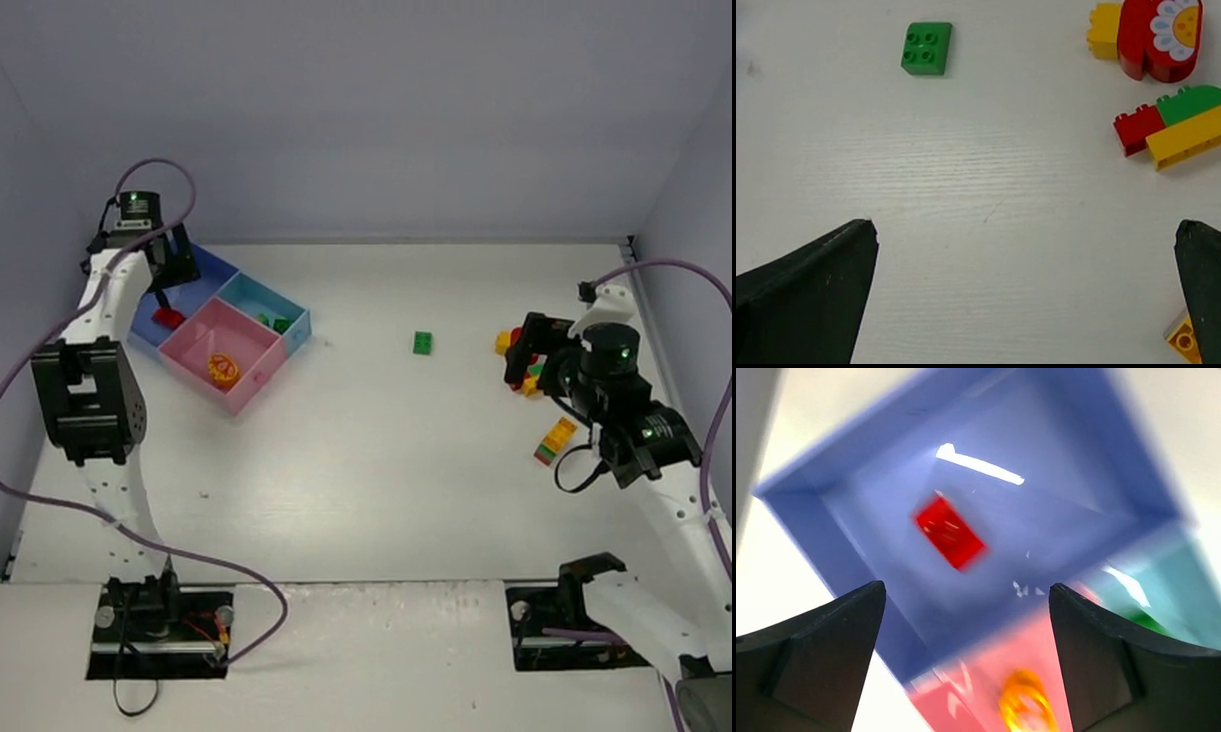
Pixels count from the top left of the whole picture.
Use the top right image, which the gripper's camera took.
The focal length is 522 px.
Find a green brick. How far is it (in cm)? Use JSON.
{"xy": [929, 46], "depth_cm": 42.7}
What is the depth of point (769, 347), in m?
0.091
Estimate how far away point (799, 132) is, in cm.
45.3
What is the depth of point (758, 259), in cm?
43.2
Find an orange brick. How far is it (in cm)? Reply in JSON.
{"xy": [1181, 338], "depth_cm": 33.9}
